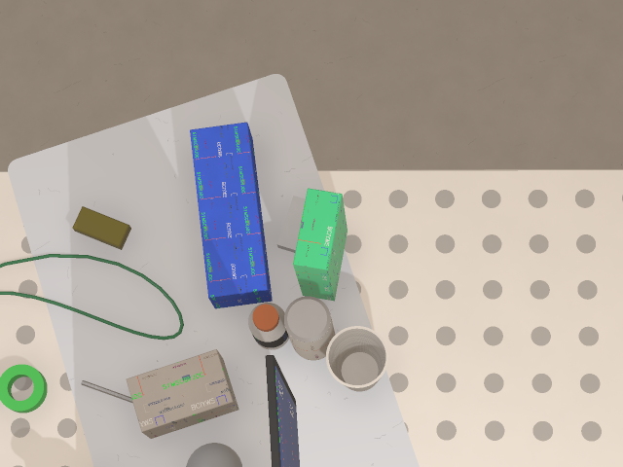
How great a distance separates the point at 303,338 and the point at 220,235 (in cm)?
18.2

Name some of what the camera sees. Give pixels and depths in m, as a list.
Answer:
- box (182, 394): 1.859 m
- bottle (268, 326): 1.849 m

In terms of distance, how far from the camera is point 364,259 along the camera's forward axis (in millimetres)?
1958

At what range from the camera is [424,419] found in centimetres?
190.7

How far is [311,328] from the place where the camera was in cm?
180.5

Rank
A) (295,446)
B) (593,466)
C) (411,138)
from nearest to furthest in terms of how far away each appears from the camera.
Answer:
(295,446) → (593,466) → (411,138)

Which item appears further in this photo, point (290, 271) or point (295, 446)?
point (290, 271)

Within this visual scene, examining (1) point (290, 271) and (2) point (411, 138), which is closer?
(1) point (290, 271)

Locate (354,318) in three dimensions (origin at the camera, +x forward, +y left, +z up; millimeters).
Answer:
(1941, -52, -103)

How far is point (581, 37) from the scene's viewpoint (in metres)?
2.963

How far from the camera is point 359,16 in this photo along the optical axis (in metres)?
2.997

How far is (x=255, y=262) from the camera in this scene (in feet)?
6.213

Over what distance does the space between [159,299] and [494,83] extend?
117.5cm

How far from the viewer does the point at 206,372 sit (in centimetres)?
186.3

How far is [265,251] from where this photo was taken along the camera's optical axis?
1.941m

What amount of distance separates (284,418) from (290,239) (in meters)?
0.396

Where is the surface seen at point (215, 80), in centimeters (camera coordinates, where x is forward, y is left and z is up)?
(298.3, 17.8, 28.5)

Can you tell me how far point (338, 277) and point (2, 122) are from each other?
123.8 centimetres
